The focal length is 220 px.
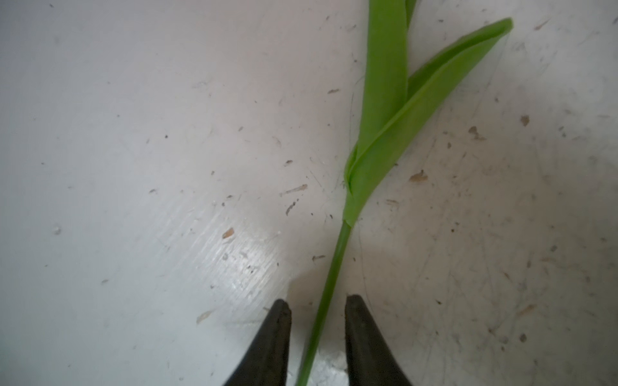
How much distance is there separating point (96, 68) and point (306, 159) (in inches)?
4.34

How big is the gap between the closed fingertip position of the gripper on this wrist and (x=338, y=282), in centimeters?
1.6

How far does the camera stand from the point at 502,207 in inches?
3.95

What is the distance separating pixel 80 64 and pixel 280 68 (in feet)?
0.319

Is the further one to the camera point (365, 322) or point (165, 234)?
point (165, 234)

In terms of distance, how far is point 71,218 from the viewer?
0.337 feet

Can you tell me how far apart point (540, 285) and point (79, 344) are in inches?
8.53

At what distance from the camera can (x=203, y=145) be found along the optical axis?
0.103 meters

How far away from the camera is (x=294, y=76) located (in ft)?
0.337

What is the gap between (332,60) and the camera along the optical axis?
10.2 centimetres

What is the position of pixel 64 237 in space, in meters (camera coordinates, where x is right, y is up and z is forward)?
(-0.119, -0.022, 0.103)

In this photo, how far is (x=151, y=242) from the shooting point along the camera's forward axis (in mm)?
102

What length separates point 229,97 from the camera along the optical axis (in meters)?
0.103

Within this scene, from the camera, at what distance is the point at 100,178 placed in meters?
0.103

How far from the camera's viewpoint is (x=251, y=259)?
3.99 inches

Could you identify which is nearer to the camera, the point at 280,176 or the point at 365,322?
the point at 365,322

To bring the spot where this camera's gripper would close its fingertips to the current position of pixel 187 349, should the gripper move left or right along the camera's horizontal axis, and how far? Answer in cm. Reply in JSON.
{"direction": "left", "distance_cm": 6.0}

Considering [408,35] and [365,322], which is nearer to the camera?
[365,322]

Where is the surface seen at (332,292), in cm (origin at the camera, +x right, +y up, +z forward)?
(0.9, -4.5, 10.0)

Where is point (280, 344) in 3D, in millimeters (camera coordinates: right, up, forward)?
(-12, -53, 79)

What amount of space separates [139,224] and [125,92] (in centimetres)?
5.9

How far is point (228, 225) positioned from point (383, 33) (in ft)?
0.354

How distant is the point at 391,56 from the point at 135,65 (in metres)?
0.121

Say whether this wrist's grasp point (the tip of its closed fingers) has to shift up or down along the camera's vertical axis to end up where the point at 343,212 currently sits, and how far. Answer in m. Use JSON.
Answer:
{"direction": "up", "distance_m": 0.041}

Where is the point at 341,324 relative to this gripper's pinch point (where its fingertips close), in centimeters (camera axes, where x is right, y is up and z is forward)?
(1.2, -0.8, 0.5)
